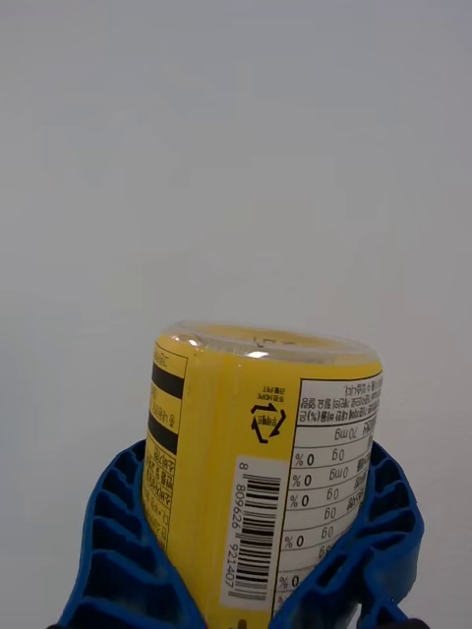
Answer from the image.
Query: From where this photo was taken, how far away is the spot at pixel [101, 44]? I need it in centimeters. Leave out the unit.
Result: 34.5
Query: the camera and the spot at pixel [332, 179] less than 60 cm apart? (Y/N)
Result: Y.
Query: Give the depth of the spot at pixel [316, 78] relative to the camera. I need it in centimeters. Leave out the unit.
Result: 25.9
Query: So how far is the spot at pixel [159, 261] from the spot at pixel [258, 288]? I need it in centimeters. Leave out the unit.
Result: 8.7
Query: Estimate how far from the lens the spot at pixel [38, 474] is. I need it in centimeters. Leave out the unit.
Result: 33.9
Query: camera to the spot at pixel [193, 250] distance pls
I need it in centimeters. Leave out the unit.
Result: 28.7
